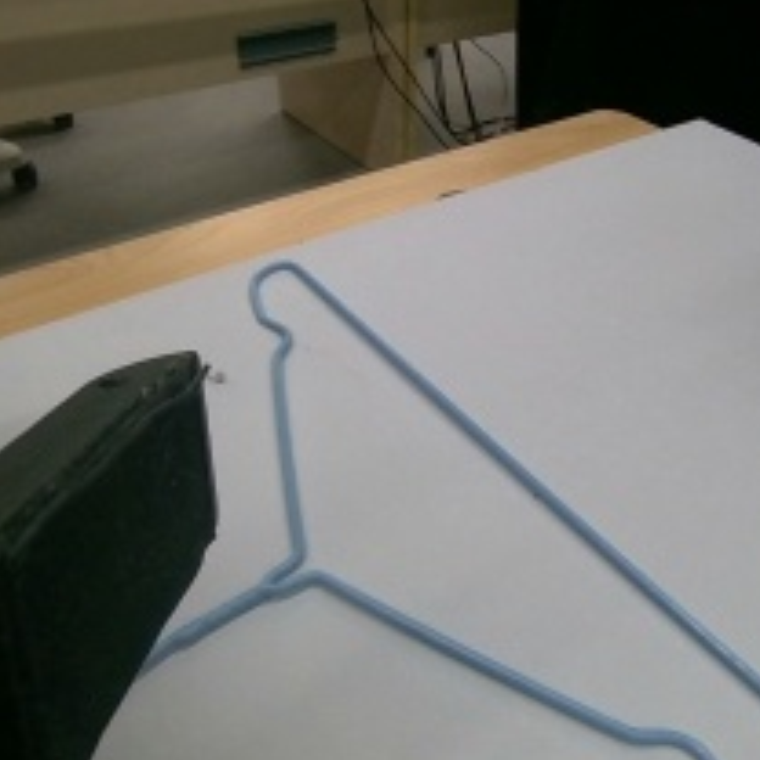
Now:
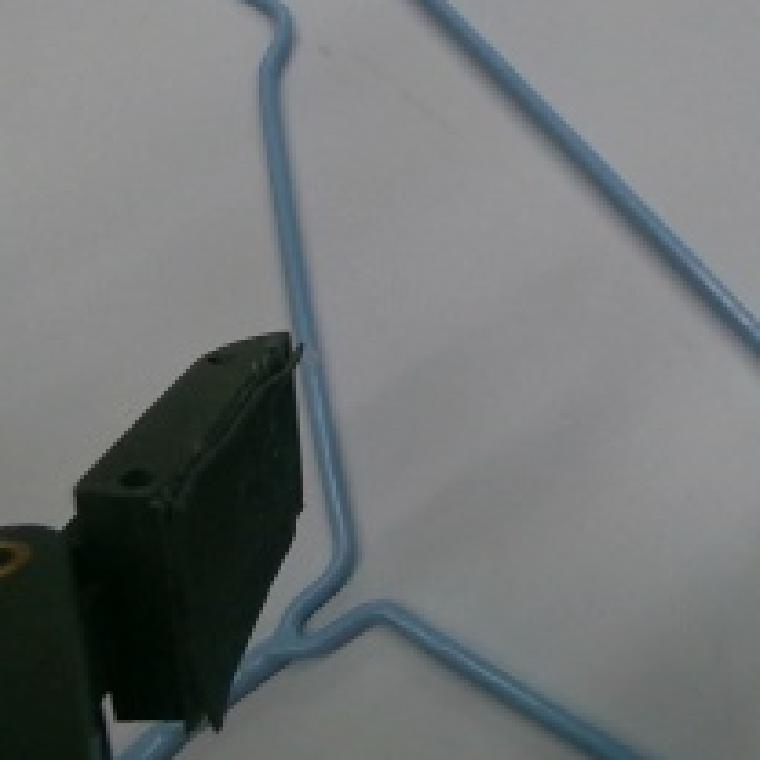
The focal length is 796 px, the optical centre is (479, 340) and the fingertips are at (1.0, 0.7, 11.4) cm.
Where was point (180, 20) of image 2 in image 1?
[232, 334]
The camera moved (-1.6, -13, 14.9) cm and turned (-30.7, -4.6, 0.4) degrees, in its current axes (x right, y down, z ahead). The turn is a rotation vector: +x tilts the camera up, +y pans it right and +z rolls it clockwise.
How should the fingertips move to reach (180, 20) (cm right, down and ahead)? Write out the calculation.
Same point in image 1: (232, 334)
Lens distortion: small
Corrected for the turn = (232, 334) rotated by (30.7, 4.6, -0.4) degrees = (266, -133)
Disparity in y = -133 - 20 = -153 px
Pixels from centre = -133 - 340 = -473 px
Depth = (focal length * move down - pixels from centre * move ahead) / disparity = (796 * (-13) - (-473) * 14.9) / (-153) = (-10348 - (-7047.7)) / (-153) = -3300.3 / (-153) = 21.6 cm
Right of the camera = (x - centre x) * depth / focal length = (180 - 479) * 21.6 / 796 = -8.1 cm
Down from the camera = (y - centre y) * depth / focal length = (20 - 340) * 21.6 / 796 = -8.7 cm
From the fingertips = (right, down, depth) - fingertips = (-8.1, -8.7, 21.6) - (1.0, 0.7, 11.4) = (-9.1, -9.4, 10.2) cm
Would the fingertips close on that exact spot? no
